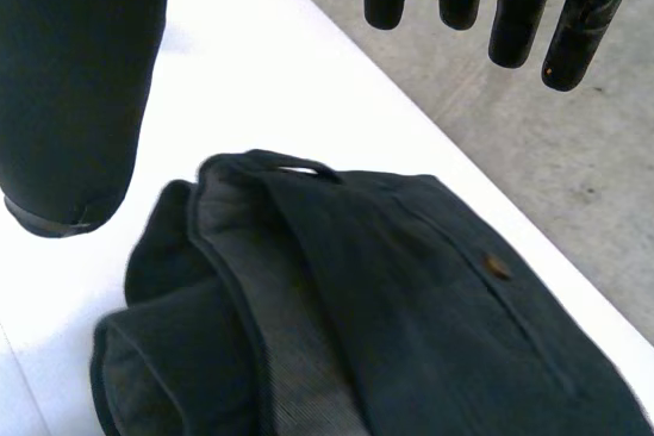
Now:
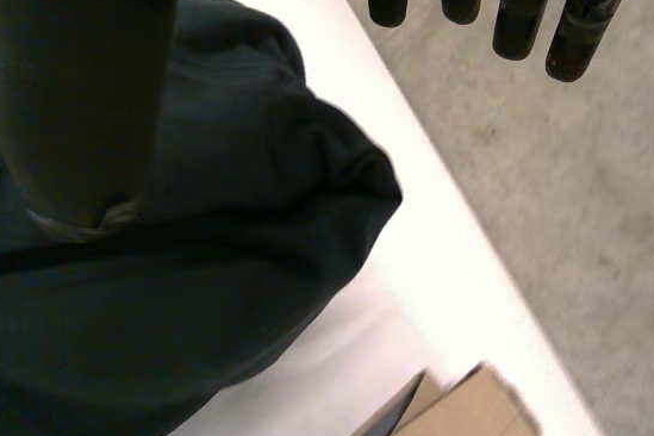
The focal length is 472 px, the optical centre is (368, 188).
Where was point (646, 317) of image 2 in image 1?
out of view
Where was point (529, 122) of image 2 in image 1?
[631, 173]
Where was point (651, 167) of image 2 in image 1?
out of view
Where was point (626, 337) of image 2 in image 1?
out of view
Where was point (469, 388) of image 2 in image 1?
out of view
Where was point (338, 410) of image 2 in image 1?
out of view
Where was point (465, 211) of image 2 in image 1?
[582, 281]
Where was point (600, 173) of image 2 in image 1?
out of view
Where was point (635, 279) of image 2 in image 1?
out of view
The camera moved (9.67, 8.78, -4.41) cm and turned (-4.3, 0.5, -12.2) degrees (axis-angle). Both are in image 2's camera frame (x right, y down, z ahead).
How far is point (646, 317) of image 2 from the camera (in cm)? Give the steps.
In image 1: out of view, so can't triangulate
Estimated depth: about 51.4 cm
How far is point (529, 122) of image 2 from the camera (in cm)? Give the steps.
In image 1: (631, 173)
Lens distortion: small
Corrected for the turn = (631, 173) rotated by (4.3, -0.5, 12.2) degrees = (627, 193)
Shift in x = 627 - 529 = 98 px
Pixels from centre = 627 - 368 = 259 px
Depth = (focal length * move right - pixels from centre * move ahead) / shift = (472 * 9.67 - 259 * (-4.41)) / 98 = (4564.24 - (-1142.19)) / 98 = 5706.43 / 98 = 58.2 cm
